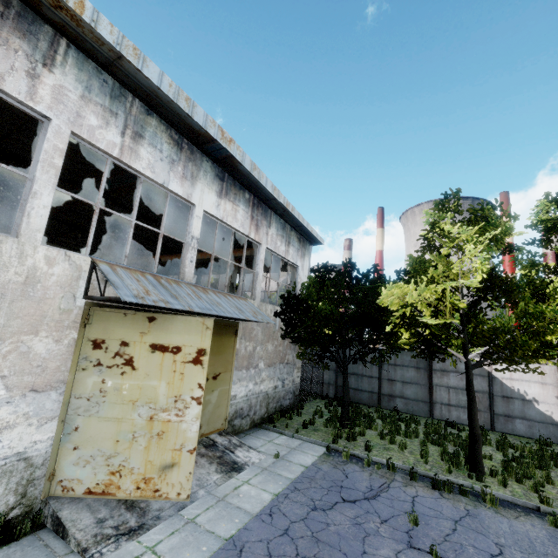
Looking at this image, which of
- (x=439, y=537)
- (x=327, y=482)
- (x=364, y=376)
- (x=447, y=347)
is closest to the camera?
(x=439, y=537)

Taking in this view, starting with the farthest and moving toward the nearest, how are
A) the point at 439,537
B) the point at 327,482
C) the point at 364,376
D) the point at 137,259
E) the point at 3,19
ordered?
the point at 137,259 > the point at 364,376 > the point at 327,482 > the point at 439,537 > the point at 3,19

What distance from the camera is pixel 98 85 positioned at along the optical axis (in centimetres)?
665

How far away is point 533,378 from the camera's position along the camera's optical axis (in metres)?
14.7

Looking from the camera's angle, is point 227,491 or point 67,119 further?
point 227,491

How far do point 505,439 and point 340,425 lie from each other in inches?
333

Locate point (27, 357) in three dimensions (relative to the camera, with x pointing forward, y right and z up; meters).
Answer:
(5.43, -4.89, -1.52)

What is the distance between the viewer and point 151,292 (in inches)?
257

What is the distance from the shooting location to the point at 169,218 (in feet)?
53.2

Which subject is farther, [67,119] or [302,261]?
[302,261]

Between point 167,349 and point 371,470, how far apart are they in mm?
7715

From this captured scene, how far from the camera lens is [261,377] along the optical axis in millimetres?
12648

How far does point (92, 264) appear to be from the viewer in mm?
6410

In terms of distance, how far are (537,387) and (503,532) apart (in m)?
11.5

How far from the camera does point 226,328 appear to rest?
1051 cm

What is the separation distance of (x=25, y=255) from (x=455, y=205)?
1425 centimetres

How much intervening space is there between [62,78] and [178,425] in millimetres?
7929

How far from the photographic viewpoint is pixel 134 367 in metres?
6.26

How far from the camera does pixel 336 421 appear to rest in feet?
45.1

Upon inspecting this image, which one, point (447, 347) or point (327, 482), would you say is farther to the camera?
point (447, 347)

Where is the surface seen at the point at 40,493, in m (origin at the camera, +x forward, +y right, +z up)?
(5.57, -4.76, -4.27)

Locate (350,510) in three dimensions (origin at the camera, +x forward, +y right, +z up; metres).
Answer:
(6.83, 1.74, -5.67)

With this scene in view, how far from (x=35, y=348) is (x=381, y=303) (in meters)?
10.4
